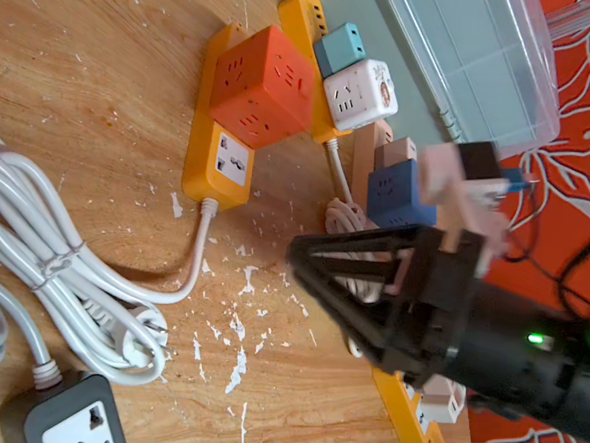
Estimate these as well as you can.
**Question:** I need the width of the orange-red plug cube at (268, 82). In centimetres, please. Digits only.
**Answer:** 8.9

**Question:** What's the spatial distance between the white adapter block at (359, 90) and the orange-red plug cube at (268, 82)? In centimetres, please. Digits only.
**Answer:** 17.4

